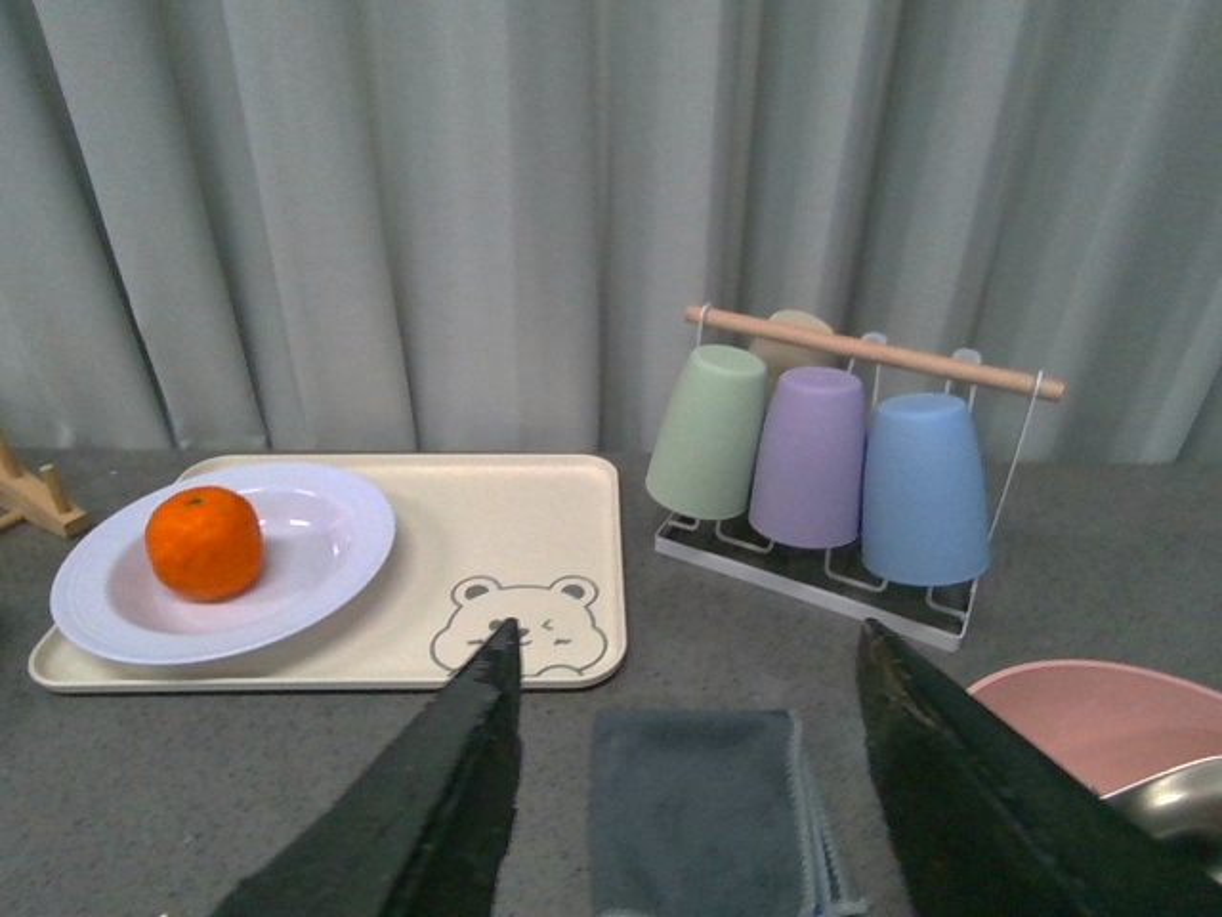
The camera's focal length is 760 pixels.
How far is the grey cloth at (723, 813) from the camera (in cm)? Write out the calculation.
Physical span ≈ 12.0 cm
Edges: (590, 813), (821, 813)
Span in the image = 821 - 590 = 231 px
Depth = focal length · physical span / span in the image = 760 · 12.0 / 231 = 39.5 cm
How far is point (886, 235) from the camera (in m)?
0.676
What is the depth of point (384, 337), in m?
0.670
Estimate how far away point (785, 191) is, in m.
0.649
